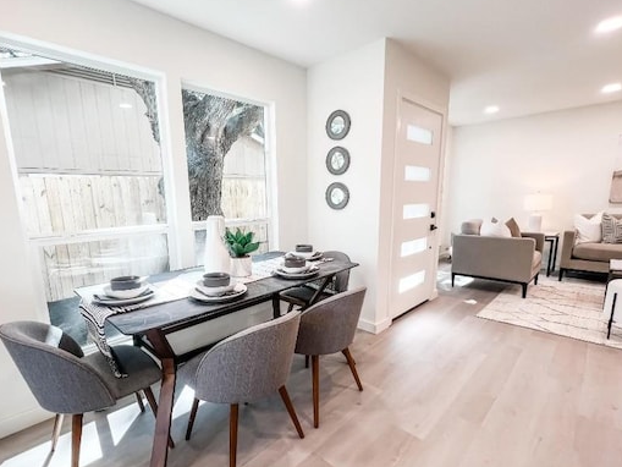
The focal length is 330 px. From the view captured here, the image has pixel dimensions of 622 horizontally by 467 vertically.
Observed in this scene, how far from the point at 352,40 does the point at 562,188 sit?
4.66 m

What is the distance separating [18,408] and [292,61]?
3.46 m

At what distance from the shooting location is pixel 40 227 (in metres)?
1.92

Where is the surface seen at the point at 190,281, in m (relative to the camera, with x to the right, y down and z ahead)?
(-0.77, 0.31, 2.00)

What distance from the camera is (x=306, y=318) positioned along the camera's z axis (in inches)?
72.0

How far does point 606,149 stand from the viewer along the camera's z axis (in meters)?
5.31

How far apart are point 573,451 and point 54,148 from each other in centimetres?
345

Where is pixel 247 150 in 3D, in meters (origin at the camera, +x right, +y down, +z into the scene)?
(-0.63, -0.78, 3.18)

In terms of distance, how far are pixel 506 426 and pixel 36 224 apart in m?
3.06

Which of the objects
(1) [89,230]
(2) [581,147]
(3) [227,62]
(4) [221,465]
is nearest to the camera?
(4) [221,465]

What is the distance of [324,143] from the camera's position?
11.2 ft

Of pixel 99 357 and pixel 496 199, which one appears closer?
pixel 99 357

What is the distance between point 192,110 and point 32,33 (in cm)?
107

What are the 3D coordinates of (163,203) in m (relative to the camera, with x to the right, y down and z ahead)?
(-1.17, -0.23, 2.50)

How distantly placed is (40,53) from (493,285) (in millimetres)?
5377

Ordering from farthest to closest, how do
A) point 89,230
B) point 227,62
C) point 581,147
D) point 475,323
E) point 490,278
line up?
point 581,147 → point 490,278 → point 475,323 → point 227,62 → point 89,230

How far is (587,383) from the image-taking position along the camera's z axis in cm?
238

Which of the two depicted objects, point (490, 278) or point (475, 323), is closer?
point (475, 323)

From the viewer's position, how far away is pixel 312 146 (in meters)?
3.51

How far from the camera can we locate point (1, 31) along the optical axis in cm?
169

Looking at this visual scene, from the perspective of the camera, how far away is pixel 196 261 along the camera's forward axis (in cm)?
263

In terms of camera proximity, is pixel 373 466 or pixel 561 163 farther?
pixel 561 163

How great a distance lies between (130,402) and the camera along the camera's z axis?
201 cm
